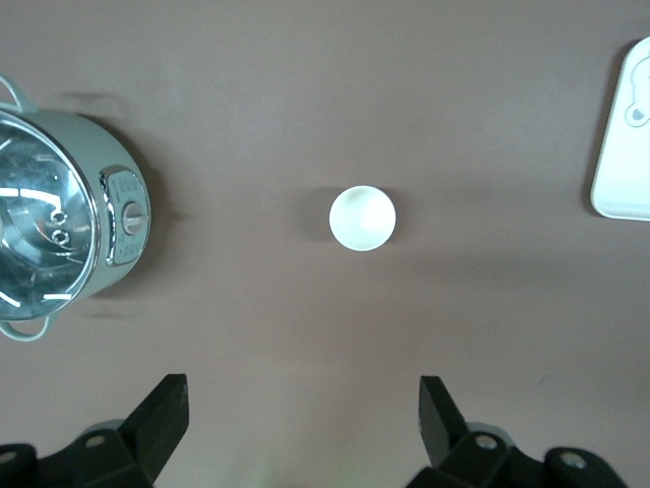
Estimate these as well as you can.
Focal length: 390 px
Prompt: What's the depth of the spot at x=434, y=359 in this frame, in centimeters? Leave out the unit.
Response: 59.3

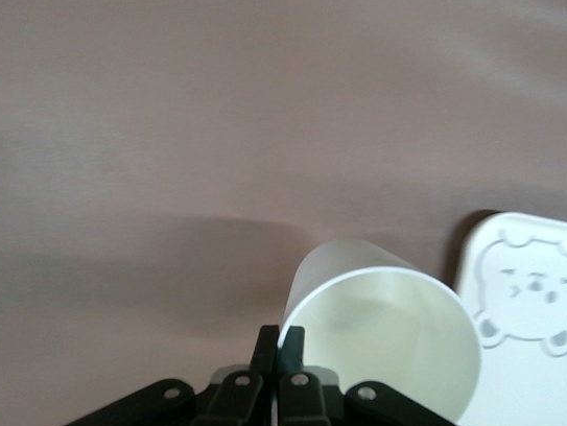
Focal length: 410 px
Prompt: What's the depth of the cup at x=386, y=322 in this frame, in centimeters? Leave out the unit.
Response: 20.8

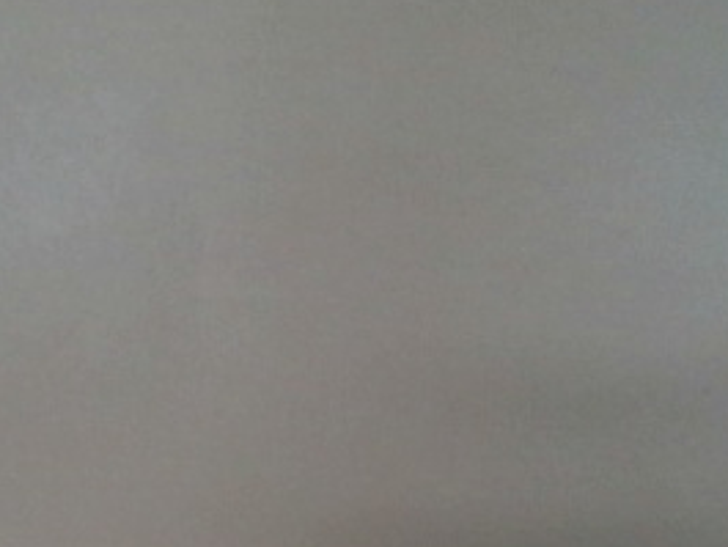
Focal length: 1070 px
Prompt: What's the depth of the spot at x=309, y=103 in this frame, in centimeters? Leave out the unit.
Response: 59.2

